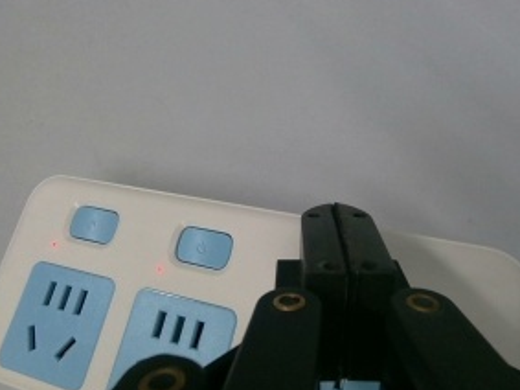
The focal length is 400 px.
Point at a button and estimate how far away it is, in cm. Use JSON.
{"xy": [204, 249], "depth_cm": 12.1}
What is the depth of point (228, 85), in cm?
17.2
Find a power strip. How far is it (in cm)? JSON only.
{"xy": [136, 273], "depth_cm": 12.4}
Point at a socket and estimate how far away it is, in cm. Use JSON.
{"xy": [56, 328], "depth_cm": 12.5}
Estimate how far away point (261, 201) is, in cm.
15.3
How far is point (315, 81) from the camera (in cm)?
16.3
